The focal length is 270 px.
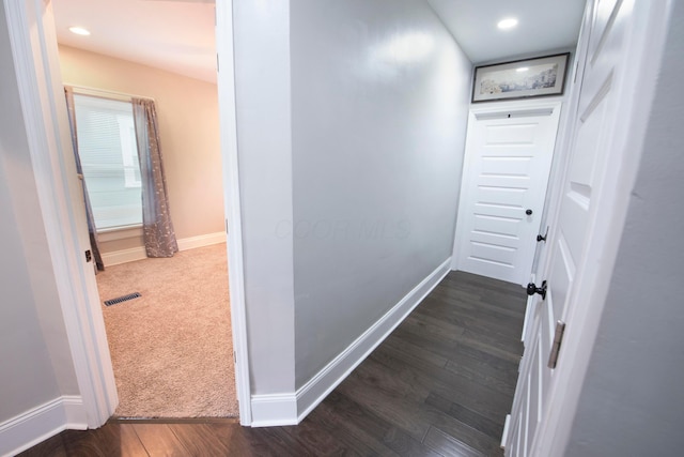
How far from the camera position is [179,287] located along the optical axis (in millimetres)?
3035

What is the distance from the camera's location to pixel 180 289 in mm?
2986

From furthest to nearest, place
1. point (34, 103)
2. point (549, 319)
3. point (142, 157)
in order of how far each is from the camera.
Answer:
point (142, 157) → point (34, 103) → point (549, 319)

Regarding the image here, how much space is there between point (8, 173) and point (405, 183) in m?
2.18

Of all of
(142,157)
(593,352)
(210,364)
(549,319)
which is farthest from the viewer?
(142,157)

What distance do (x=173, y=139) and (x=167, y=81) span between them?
766mm

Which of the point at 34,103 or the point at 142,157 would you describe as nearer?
the point at 34,103

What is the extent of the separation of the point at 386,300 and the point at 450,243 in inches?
72.5

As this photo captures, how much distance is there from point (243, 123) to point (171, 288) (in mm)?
2653

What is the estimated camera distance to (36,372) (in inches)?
50.0

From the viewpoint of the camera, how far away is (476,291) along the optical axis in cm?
309

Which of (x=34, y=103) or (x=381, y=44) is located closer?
(x=34, y=103)

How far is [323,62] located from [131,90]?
139 inches

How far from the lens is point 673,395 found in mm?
335

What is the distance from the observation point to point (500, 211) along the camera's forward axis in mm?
3352

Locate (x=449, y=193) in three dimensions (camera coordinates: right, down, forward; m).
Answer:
(1.30, -0.43, 3.22)

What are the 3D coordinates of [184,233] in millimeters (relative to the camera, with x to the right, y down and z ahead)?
(-2518, 85, 4246)

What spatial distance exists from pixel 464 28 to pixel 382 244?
2143mm

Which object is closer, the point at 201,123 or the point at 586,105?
the point at 586,105

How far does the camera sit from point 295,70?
44.4 inches

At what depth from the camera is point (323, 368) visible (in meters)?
1.61

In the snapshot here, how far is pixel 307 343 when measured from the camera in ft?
4.79

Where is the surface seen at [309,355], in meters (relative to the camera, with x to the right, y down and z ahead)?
(-0.18, 0.71, 1.49)
